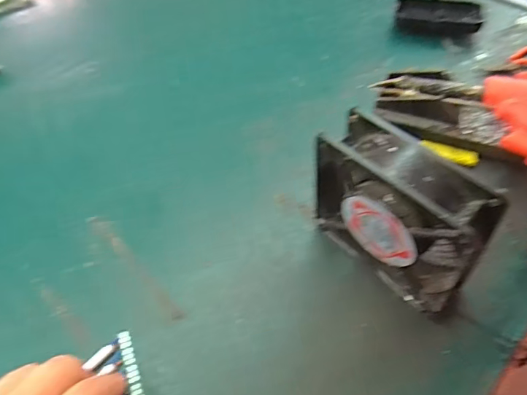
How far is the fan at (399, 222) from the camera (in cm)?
30.9
